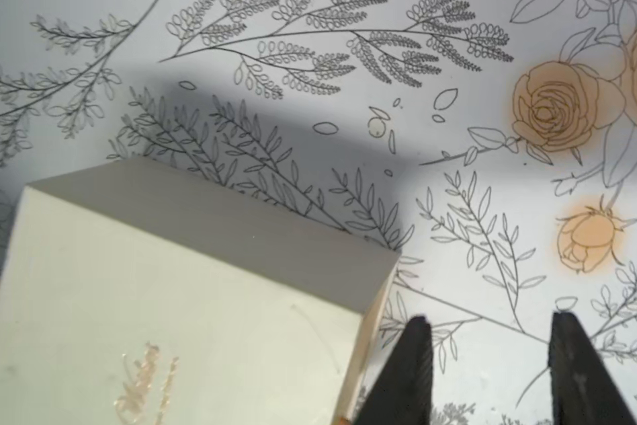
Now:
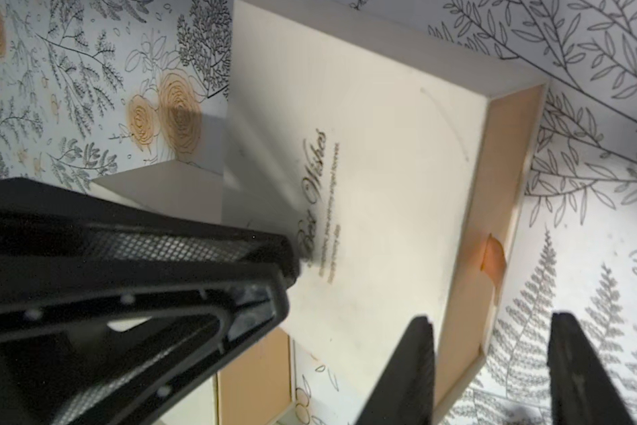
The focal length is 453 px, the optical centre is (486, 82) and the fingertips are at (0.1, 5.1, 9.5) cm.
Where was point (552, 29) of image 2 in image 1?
[214, 172]
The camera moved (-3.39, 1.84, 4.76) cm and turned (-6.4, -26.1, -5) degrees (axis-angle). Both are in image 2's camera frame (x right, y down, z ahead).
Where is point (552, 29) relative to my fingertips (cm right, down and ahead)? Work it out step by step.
Match in image 1: (214, 172)
Lens distortion: small
Corrected for the turn = (214, 172) rotated by (6.4, 26.1, 5) degrees = (445, 99)
Shift in x = 445 - 552 = -107 px
Pixels from centre = 445 - 486 = -41 px
Depth = (focal length × move right - pixels from centre × move ahead) / shift = (453 × (-3.39) - (-41) × 4.76) / (-107) = (-1535.67 - (-195.16)) / (-107) = -1340.51 / (-107) = 12.5 cm
Right of the camera = (x - centre x) × depth / focal length = (552 - 486) × 12.5 / 453 = 1.8 cm
Down from the camera = (y - centre y) × depth / focal length = (29 - 82) × 12.5 / 453 = -1.5 cm
Offset = (right, down, depth) - fingertips = (1.8, -1.5, 12.5) - (0.1, 5.1, 9.5) = (1.7, -6.6, 3.0) cm
Would closing now pinch that exact spot? no
